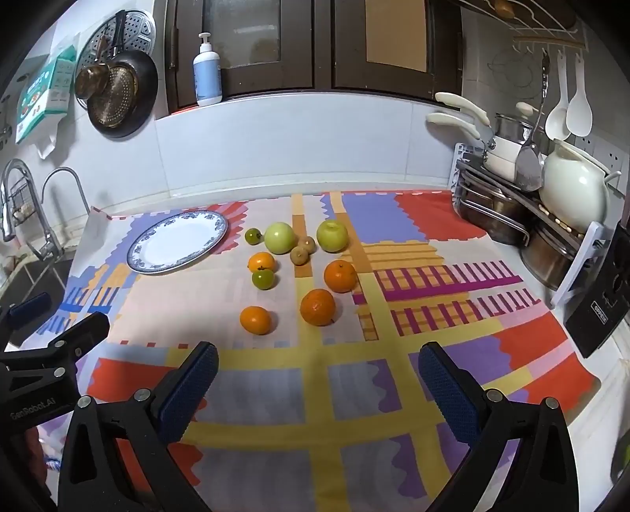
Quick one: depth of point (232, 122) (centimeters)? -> 42.2cm
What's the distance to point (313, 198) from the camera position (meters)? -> 0.530m
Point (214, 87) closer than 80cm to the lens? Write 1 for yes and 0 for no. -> 1
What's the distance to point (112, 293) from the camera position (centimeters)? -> 30.4cm
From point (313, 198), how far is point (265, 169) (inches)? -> 5.1in
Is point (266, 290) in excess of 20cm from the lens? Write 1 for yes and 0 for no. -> 1
